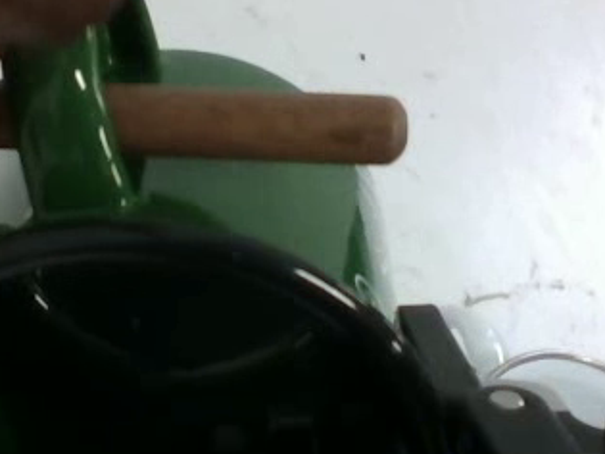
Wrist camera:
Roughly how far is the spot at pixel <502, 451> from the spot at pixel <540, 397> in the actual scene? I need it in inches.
0.8
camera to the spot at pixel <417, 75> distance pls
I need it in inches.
17.2
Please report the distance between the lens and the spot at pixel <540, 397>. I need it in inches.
6.1
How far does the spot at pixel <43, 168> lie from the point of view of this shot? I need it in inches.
5.8
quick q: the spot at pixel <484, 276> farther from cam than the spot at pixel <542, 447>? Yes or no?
yes
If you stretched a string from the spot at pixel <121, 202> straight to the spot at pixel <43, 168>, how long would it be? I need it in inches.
0.4
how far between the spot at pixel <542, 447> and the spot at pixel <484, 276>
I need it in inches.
10.6
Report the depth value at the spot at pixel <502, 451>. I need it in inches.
5.4
